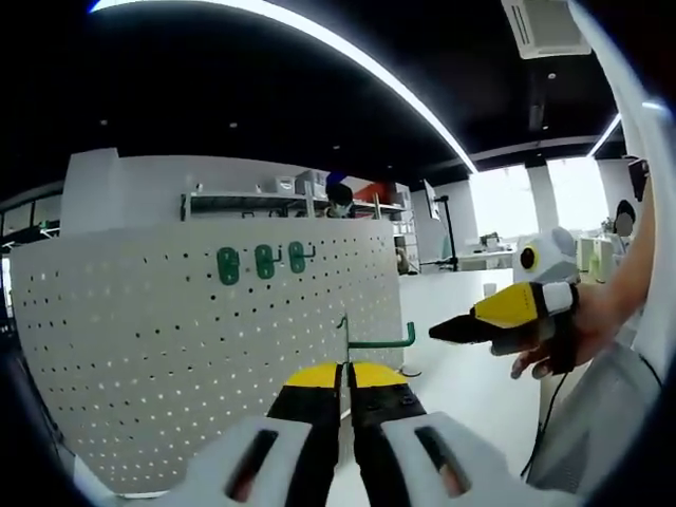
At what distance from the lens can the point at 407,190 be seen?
5.08 m

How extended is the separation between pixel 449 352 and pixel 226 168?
306.4cm

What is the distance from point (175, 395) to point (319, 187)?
3.10 meters

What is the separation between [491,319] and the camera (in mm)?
104

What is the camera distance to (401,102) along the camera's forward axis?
243.0 centimetres

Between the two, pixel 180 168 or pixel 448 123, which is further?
pixel 448 123

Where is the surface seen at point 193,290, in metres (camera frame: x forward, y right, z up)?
(0.210, -0.165, -0.037)

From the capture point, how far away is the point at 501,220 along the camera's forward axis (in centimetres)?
428.4

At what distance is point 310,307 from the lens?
32.6 cm

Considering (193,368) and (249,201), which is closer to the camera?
(193,368)

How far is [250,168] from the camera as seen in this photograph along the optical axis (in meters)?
2.79

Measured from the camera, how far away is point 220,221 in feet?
0.78

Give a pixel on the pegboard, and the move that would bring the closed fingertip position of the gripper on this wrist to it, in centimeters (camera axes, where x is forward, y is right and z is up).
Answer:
[158, 349], offset (4.5, -19.8, -4.9)

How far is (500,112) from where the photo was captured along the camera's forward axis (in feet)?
8.19

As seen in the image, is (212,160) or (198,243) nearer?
(198,243)

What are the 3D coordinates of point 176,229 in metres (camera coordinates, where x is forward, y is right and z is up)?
(0.199, -0.183, 0.032)

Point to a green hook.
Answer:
(380,344)

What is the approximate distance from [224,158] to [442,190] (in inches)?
196.25
